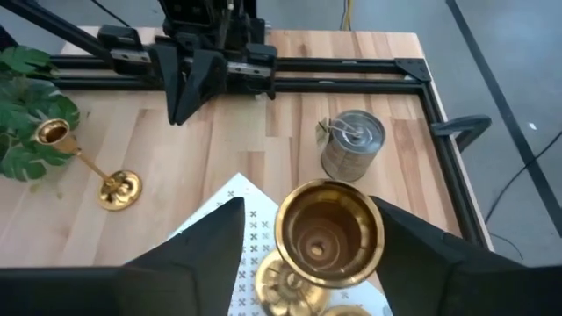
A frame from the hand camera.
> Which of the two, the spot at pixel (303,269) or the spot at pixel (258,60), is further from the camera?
spot at pixel (258,60)
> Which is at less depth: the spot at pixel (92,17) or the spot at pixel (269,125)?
spot at pixel (269,125)
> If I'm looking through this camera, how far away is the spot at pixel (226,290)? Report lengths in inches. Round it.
3
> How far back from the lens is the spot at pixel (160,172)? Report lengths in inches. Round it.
18
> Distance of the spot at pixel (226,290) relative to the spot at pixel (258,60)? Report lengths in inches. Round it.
10
